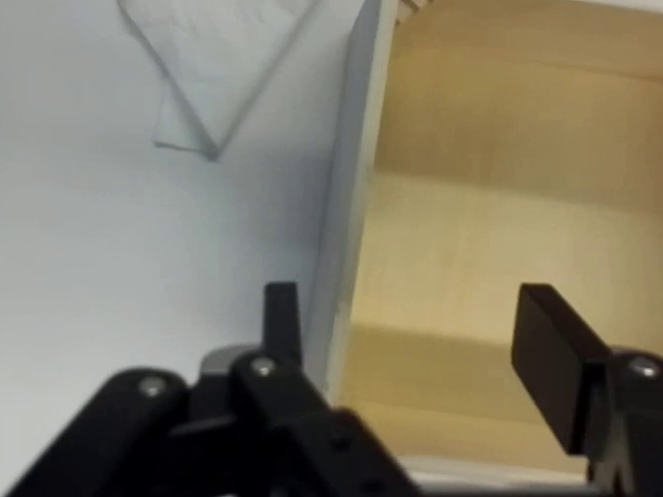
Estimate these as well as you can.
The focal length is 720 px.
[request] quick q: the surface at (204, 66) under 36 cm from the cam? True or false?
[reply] true
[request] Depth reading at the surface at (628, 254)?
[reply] 26.9 cm
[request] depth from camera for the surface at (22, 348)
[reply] 24.3 cm
